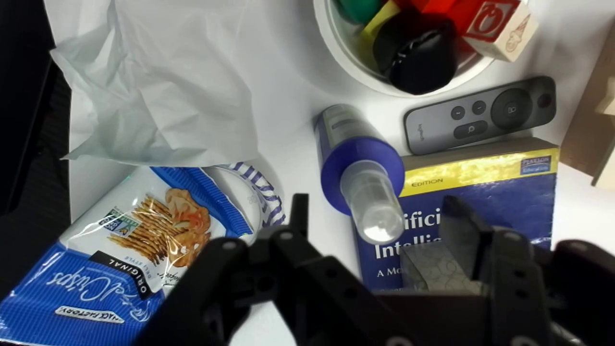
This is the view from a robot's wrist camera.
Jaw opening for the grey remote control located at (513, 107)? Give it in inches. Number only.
1.8
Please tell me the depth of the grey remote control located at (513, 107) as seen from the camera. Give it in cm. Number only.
32.6
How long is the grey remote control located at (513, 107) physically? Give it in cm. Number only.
14.0
